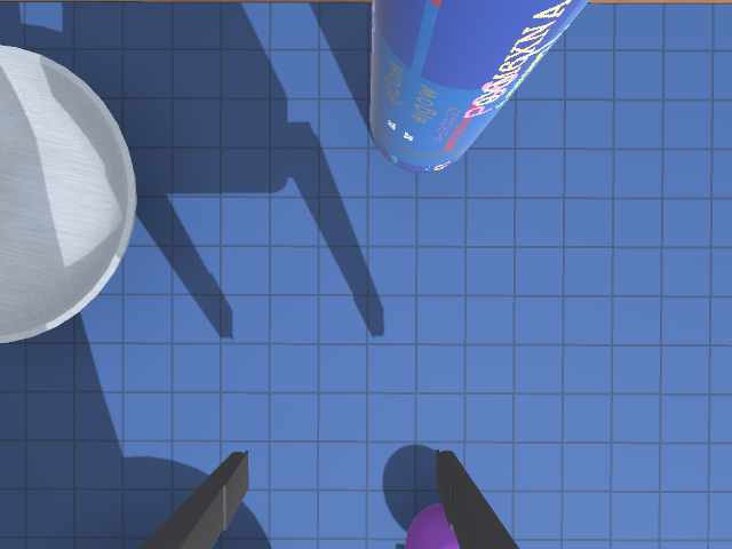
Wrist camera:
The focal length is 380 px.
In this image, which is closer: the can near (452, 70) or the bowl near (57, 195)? can
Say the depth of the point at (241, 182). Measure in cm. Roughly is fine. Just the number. 19
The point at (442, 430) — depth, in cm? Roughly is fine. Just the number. 20
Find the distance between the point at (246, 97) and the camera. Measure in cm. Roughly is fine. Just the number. 19
